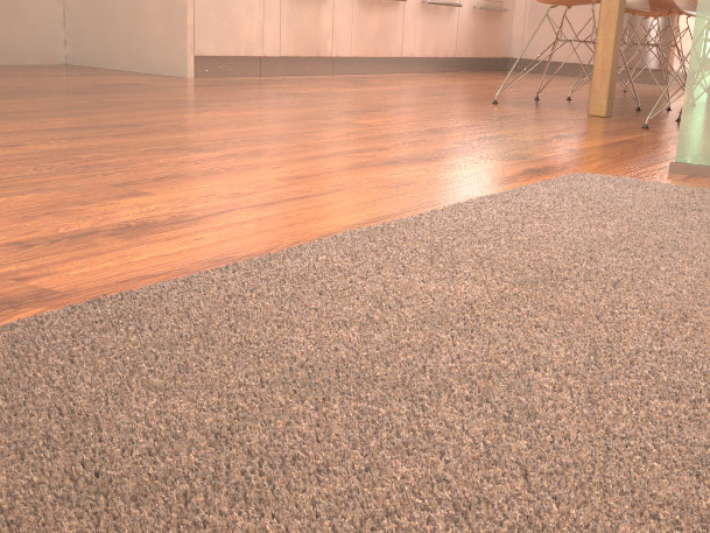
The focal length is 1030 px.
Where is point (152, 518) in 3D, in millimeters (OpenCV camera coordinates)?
(-123, 152, 619)

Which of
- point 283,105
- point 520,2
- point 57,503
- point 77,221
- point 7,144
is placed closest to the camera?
point 57,503

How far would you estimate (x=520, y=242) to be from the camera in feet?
4.88

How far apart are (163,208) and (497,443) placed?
105cm

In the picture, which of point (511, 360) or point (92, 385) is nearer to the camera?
point (92, 385)

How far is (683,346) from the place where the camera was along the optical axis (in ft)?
3.31

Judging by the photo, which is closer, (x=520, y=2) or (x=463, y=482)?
(x=463, y=482)

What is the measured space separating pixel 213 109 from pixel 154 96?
41 cm

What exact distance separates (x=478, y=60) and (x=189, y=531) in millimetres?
6806

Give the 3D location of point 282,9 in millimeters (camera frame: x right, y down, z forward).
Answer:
(-341, -1228, 5173)

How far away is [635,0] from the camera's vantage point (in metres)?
4.42

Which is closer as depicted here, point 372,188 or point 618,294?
point 618,294

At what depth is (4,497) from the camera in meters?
0.63

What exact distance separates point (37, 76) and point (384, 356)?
3.60m

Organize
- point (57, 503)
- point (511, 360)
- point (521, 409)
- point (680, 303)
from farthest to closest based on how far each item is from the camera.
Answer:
1. point (680, 303)
2. point (511, 360)
3. point (521, 409)
4. point (57, 503)

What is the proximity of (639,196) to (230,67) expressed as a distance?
10.6 ft

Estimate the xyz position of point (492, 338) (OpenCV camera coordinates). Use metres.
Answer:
(0.14, 0.07, 1.01)

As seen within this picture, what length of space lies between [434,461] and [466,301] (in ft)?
1.46

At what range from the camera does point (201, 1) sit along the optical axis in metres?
4.67

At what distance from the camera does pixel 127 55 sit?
482 centimetres

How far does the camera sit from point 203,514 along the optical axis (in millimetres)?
618

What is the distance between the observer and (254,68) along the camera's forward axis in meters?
5.08

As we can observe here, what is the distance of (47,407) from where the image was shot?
2.59 feet
